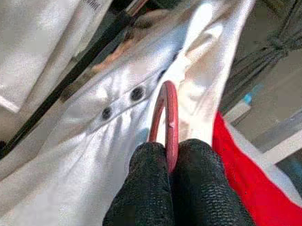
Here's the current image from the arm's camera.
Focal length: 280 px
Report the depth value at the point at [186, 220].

~0.061 m

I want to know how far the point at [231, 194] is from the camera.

~0.064 m

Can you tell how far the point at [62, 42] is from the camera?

~0.716 m

